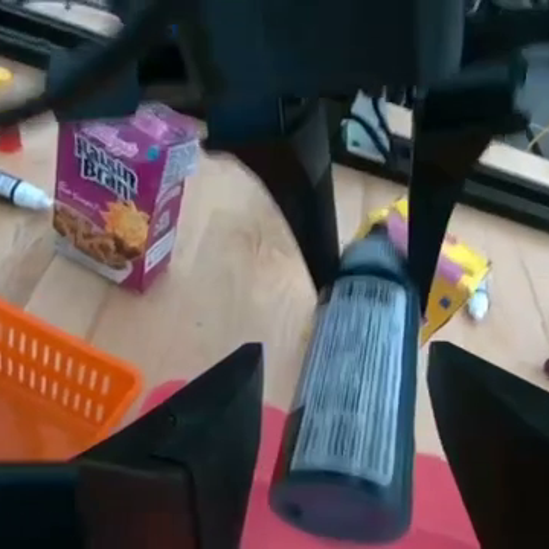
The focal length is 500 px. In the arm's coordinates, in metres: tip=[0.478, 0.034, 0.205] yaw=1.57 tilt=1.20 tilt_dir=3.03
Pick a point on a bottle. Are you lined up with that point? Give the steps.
Bottle: pixel (343, 473)
Where the gripper would land if it went straight down: (318, 407)
Error right in the picture: about 0.004 m
Error up in the picture: about -0.017 m
Picture right, in the arm's axes = (cos(yaw), sin(yaw)) = (cos(1.57), sin(1.57)) = (0.001, 1.000)
Picture up, in the arm's axes = (-sin(yaw), cos(yaw)) = (-1.000, 0.001)
Move = error right * picture right + error up * picture up = 0.004 * (0.001, 1.000) + (-0.017) * (-1.000, 0.001) = (0.017, 0.004) m
New position = tip + move = (0.478, 0.034) + (0.017, 0.004) = (0.495, 0.038) m
Distance to move = sqrt(0.017^2 + 0.004^2) = 0.017 m
Lined up (within 0.02 m)? 0.017 < 0.02, so yes
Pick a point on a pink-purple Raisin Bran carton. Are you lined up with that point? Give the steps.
Pink-purple Raisin Bran carton: pixel (127, 157)
Where the gripper would land if it went straight down: (318, 407)
Error right in the picture: about -0.086 m
Error up in the picture: about 0.172 m
Picture right, in the arm's axes = (cos(yaw), sin(yaw)) = (cos(1.57), sin(1.57)) = (0.001, 1.000)
Picture up, in the arm's axes = (-sin(yaw), cos(yaw)) = (-1.000, 0.001)
Move = error right * picture right + error up * picture up = -0.086 * (0.001, 1.000) + 0.172 * (-1.000, 0.001) = (-0.172, -0.086) m
New position = tip + move = (0.478, 0.034) + (-0.172, -0.086) = (0.306, -0.052) m
Distance to move = sqrt((-0.172)^2 + (-0.086)^2) = 0.192 m
Lined up (within 0.02 m)? 0.192 >= 0.02, so no
